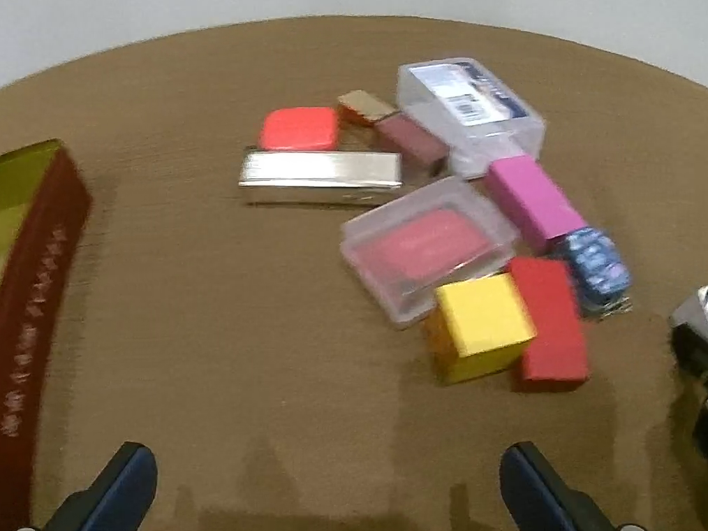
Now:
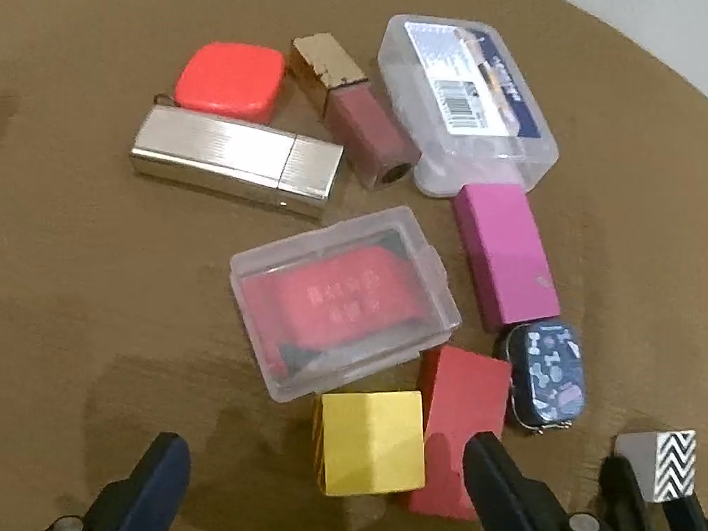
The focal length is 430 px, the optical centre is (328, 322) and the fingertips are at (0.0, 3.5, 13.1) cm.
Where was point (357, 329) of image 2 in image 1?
[445, 261]
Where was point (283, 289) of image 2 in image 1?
[384, 246]
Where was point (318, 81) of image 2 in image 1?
[363, 118]
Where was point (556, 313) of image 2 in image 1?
[583, 225]
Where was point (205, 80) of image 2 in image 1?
[280, 133]
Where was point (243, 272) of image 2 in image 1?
[350, 241]
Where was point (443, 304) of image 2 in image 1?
[501, 234]
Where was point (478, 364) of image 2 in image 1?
[540, 265]
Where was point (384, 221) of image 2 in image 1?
[441, 191]
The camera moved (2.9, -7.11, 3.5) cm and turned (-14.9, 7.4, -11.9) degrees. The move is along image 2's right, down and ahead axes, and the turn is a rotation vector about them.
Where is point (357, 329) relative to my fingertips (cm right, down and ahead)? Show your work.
Match in image 1: (445, 261)
Lens distortion: small
Without the rotation = (445, 261) rotated by (14.9, -7.4, 11.9) degrees = (415, 166)
Shift in y = 166 - 329 = -163 px
Pixels from centre = 166 - 322 = -156 px
Depth = (focal length * move down - pixels from centre * move ahead) / shift = (430 * (-7.11) - (-156) * 3.5) / (-163) = (-3057.3 - (-546)) / (-163) = -2511.3 / (-163) = 15.4 cm
Right of the camera = (x - centre x) * depth / focal length = (357 - 328) * 15.4 / 430 = 1.0 cm
Down from the camera = (y - centre y) * depth / focal length = (329 - 322) * 15.4 / 430 = 0.3 cm
From the fingertips = (right, down, depth) - fingertips = (1.0, 0.3, 15.4) - (0.0, 3.5, 13.1) = (1.0, -3.2, 2.3) cm
Would closing now pinch that exact spot? no
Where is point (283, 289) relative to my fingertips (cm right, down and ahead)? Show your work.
Match in image 1: (384, 246)
Lens distortion: small
Without the rotation = (384, 246) rotated by (14.9, -7.4, 11.9) degrees = (358, 133)
Shift in y = 133 - 289 = -156 px
Pixels from centre = 133 - 322 = -189 px
Depth = (focal length * move down - pixels from centre * move ahead) / shift = (430 * (-7.11) - (-189) * 3.5) / (-156) = (-3057.3 - (-661.5)) / (-156) = -2395.8 / (-156) = 15.4 cm
Right of the camera = (x - centre x) * depth / focal length = (283 - 328) * 15.4 / 430 = -1.6 cm
Down from the camera = (y - centre y) * depth / focal length = (289 - 322) * 15.4 / 430 = -1.2 cm
From the fingertips = (right, down, depth) - fingertips = (-1.6, -1.2, 15.4) - (0.0, 3.5, 13.1) = (-1.6, -4.7, 2.3) cm
Would closing now pinch that exact spot? no
